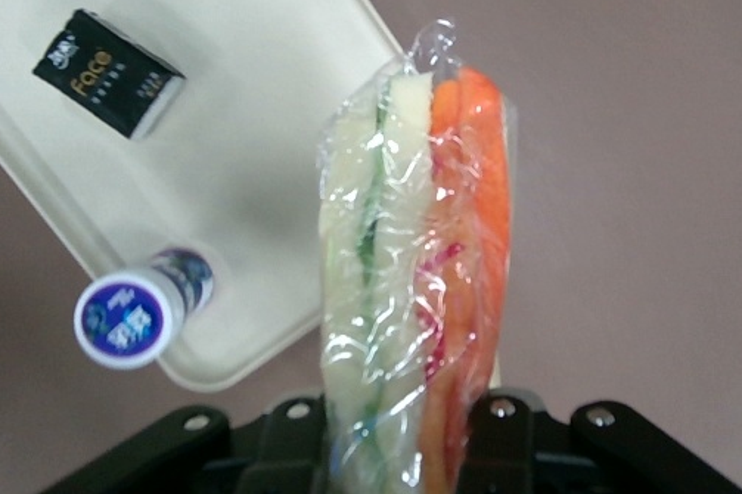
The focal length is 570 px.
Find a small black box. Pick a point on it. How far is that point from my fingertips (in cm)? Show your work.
Where the fingertips would meet: at (419, 359), depth ≈ 15.5 cm
Small black box: at (121, 83), depth ≈ 36.6 cm
Forward = object depth - fingertip depth = 36.6 - 15.5 = 21.1 cm
Right of the fingertips ≈ -20.6 cm
Down from the fingertips ≈ -10.6 cm
Total distance = √(forward² + right² + down²) = √(21.1² + (-20.6)² + (-10.6)²) = 31.3 cm
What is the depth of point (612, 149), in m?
0.43
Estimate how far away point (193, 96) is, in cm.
40.0
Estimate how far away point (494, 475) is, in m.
0.08
